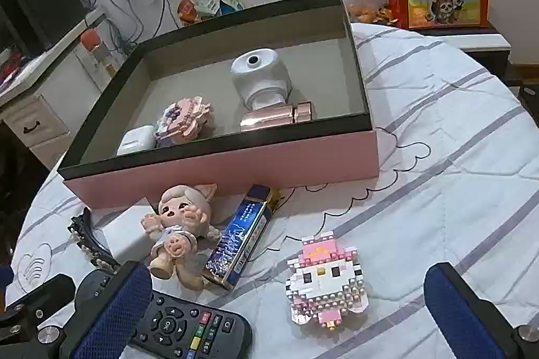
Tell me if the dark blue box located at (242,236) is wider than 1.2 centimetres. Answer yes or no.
yes
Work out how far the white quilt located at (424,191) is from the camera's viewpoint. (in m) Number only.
0.210
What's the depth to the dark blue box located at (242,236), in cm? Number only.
21.3
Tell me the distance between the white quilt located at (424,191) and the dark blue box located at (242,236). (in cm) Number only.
12.8
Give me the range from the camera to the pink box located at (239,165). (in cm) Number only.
23.0
